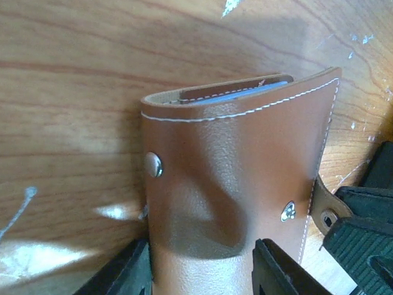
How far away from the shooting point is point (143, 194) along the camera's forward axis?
88 mm

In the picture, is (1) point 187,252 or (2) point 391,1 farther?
(2) point 391,1

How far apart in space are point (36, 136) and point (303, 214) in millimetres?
108

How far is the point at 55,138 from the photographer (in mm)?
65

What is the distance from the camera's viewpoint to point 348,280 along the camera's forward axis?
42.4 cm

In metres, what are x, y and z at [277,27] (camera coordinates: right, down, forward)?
(0.029, -0.044, 0.105)

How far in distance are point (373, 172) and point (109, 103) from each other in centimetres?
26.4

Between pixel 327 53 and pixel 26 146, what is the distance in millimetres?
132

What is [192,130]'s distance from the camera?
0.068 m

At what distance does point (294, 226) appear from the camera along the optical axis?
0.123 metres

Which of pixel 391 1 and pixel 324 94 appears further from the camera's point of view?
pixel 391 1

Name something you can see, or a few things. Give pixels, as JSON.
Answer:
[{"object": "blue card", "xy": [246, 91]}]

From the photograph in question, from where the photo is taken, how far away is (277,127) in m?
0.085

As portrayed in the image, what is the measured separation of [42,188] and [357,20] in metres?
0.161

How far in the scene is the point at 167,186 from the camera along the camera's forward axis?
75 millimetres

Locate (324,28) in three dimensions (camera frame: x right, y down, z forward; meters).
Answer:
(0.057, -0.053, 0.128)

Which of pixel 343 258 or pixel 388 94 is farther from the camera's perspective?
pixel 388 94

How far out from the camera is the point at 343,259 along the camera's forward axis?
0.111 meters
